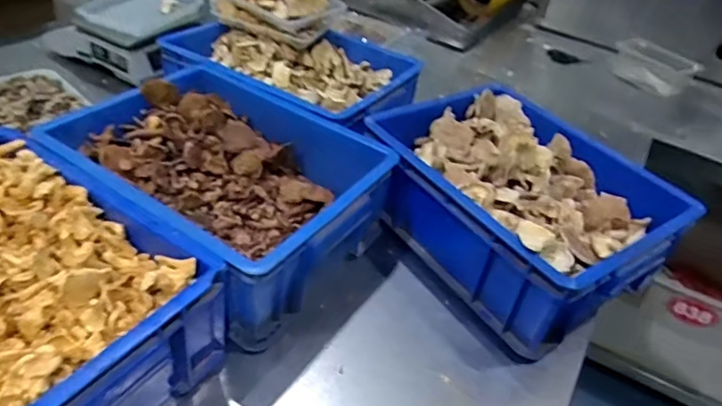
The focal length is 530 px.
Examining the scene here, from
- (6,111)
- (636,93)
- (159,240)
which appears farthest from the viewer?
(636,93)

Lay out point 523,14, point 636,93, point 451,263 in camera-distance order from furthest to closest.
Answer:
point 523,14
point 636,93
point 451,263

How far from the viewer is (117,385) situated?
0.387 metres

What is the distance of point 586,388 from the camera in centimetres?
133.8

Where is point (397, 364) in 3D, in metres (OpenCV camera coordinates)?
(0.038, 0.167, 0.547)

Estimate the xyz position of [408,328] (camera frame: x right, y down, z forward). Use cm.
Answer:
(5.3, 13.9, 58.5)

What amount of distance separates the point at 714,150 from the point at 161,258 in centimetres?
101.1

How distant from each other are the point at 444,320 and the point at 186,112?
1.358 feet

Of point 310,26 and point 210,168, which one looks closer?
point 210,168

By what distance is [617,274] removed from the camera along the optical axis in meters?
0.527

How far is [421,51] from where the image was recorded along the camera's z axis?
4.400 feet

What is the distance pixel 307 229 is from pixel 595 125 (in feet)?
2.613

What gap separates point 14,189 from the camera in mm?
492

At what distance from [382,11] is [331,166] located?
101.2 cm

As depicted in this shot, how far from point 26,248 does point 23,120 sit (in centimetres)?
39.4

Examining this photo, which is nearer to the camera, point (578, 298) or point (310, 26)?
point (578, 298)

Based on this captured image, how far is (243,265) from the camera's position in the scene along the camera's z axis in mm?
466

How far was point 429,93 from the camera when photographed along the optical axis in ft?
4.073

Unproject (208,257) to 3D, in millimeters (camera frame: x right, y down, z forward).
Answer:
(-134, 48, 464)

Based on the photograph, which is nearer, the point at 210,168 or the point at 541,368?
the point at 541,368

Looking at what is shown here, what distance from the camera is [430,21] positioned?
4.448 ft

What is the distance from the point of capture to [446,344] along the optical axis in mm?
574

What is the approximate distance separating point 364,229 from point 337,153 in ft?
0.335
